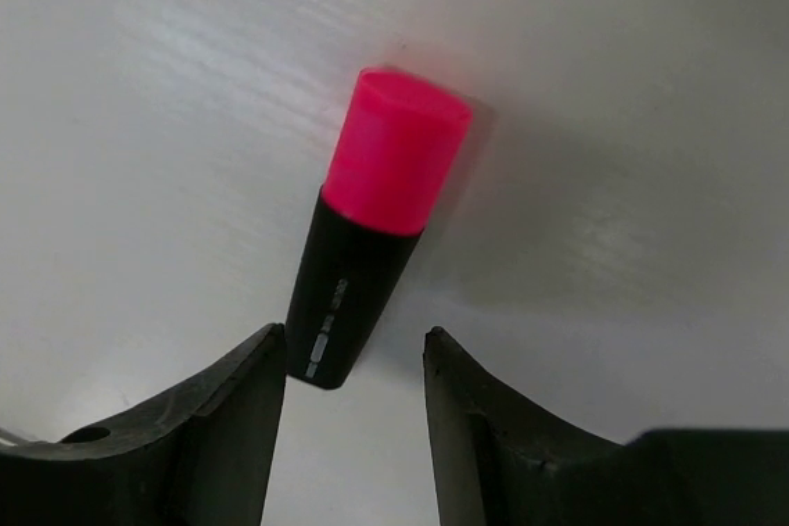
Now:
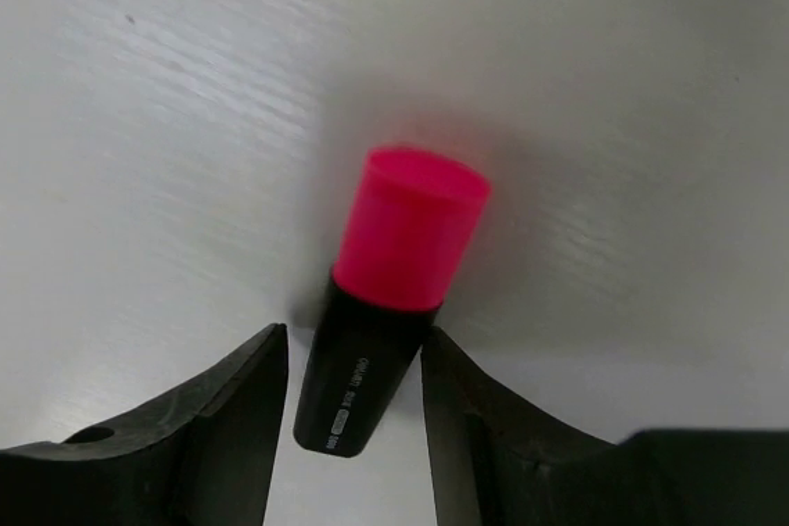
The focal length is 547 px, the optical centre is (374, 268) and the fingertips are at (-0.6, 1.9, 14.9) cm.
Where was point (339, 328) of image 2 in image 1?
[325, 248]
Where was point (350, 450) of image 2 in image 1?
[331, 381]
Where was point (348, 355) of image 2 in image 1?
[331, 278]
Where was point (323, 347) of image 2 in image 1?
[310, 269]
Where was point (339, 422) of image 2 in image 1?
[318, 348]
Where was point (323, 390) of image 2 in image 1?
[307, 315]
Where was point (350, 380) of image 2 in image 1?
[330, 303]
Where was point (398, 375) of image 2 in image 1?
[380, 303]
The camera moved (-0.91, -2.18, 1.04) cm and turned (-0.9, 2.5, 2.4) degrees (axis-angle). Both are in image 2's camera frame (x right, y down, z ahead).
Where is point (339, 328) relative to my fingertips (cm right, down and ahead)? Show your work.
Same point in image 1: (325, 248)
Lens distortion: small
Without the rotation = (325, 248) rotated by (0.9, -2.5, -2.4) degrees = (300, 242)
Parallax in y = 242 − 328 = -86 px
Pixels from centre = 242 − 268 = -26 px
Depth = (focal length × move down − pixels from centre × move ahead) / parallax = (547 × (-2.18) − (-26) × 1.04) / (-86) = (-1192.46 − (-27.04)) / (-86) = -1165.42 / (-86) = 13.6 cm
Right of the camera = (x − centre x) × depth / focal length = (339 − 374) × 13.6 / 547 = -0.9 cm
Down from the camera = (y − centre y) × depth / focal length = (328 − 268) × 13.6 / 547 = 1.5 cm
Offset = (right, down, depth) − fingertips = (-0.9, 1.5, 13.6) − (-0.6, 1.9, 14.9) = (-0.3, -0.4, -1.3) cm
Would closing now pinch that exact spot? maybe
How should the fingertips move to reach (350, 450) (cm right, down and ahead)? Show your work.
Same point in image 1: (331, 381)
Lens distortion: small
Without the rotation = (331, 381) rotated by (0.9, -2.5, -2.4) degrees = (312, 375)
Parallax in y = 375 − 450 = -75 px
Pixels from centre = 375 − 268 = 107 px
Depth = (focal length × move down − pixels from centre × move ahead) / parallax = (547 × (-2.18) − 107 × 1.04) / (-75) = (-1192.46 − 111.28) / (-75) = -1303.74 / (-75) = 17.4 cm
Right of the camera = (x − centre x) × depth / focal length = (350 − 374) × 17.4 / 547 = -0.8 cm
Down from the camera = (y − centre y) × depth / focal length = (450 − 268) × 17.4 / 547 = 5.8 cm
Offset = (right, down, depth) − fingertips = (-0.8, 5.8, 17.4) − (-0.6, 1.9, 14.9) = (-0.2, 3.9, 2.5) cm
Would closing now pinch that exact spot? no
